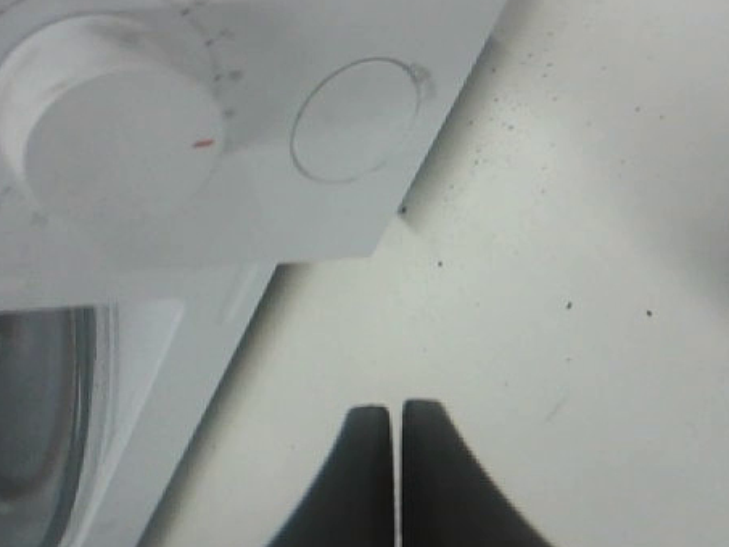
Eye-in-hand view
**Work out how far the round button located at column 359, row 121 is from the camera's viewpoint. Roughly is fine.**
183 mm

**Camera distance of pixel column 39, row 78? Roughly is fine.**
128 mm

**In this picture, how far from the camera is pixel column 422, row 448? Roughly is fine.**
102 mm

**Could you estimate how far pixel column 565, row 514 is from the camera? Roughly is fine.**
196 mm

